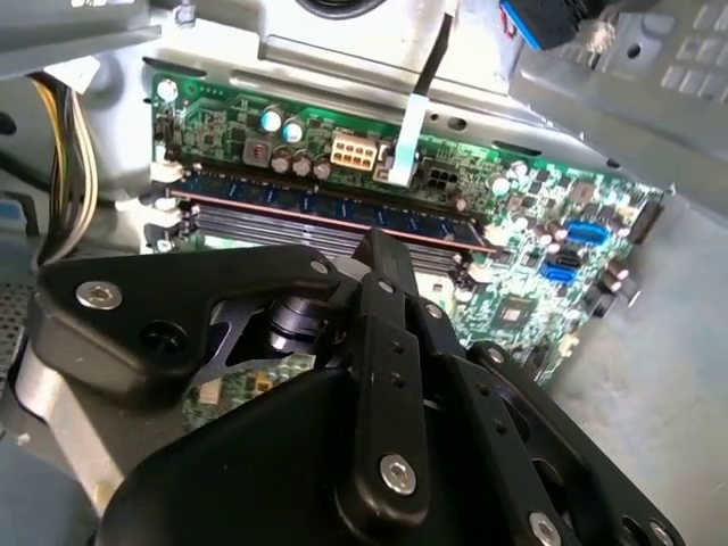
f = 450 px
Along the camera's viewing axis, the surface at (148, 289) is 7.6 cm out.
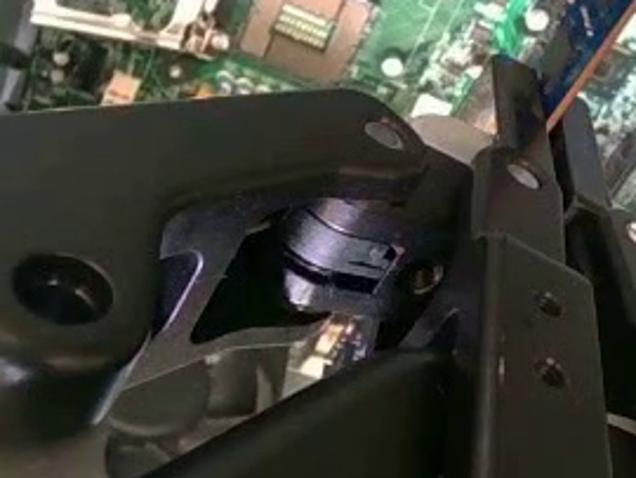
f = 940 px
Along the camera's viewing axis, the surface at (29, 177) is 8.3 cm out.
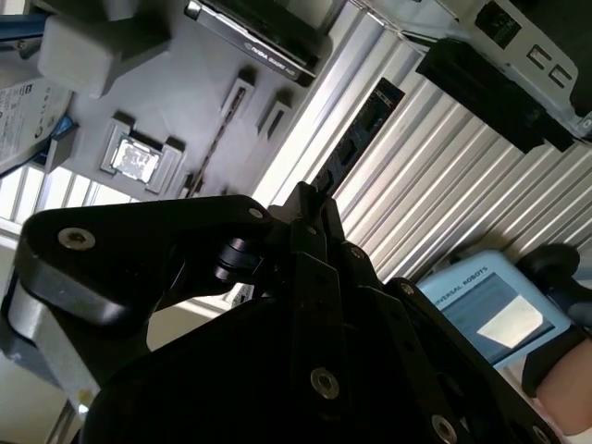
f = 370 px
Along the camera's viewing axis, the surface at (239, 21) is 22.1 cm out.
